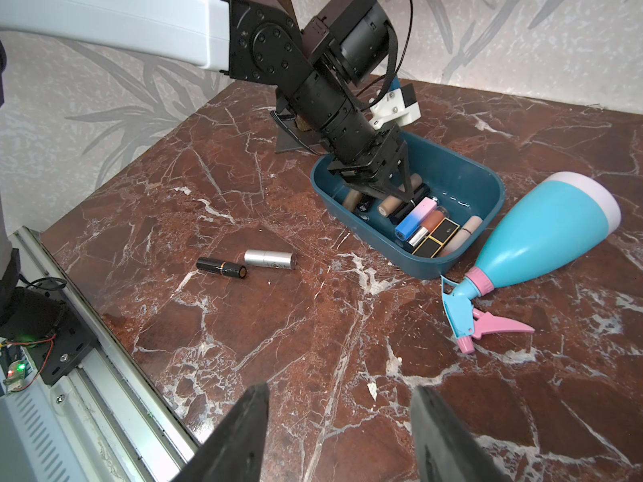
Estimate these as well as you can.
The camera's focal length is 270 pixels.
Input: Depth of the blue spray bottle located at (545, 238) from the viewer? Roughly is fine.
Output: 27 cm
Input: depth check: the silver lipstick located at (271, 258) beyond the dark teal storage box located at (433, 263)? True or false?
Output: true
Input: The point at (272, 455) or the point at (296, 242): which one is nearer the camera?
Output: the point at (272, 455)
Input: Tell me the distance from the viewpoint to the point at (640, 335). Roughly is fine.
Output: 26 cm
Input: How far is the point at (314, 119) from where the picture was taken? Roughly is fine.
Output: 31 cm
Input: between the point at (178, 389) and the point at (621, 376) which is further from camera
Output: the point at (178, 389)
